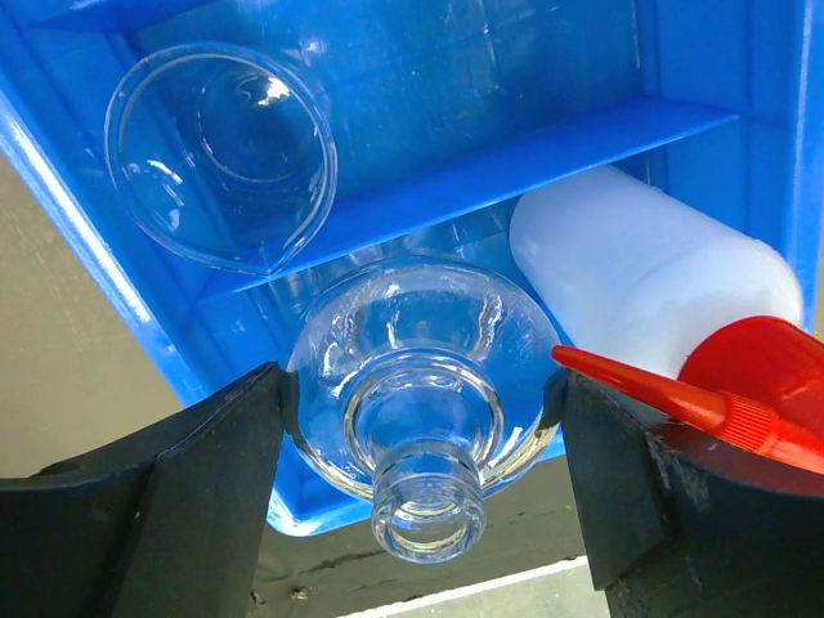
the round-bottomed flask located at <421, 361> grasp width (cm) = 7.0
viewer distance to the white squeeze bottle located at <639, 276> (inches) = 5.4
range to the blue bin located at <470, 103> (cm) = 19.6
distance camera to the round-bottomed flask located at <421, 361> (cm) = 11.8
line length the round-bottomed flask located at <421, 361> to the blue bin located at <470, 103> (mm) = 123
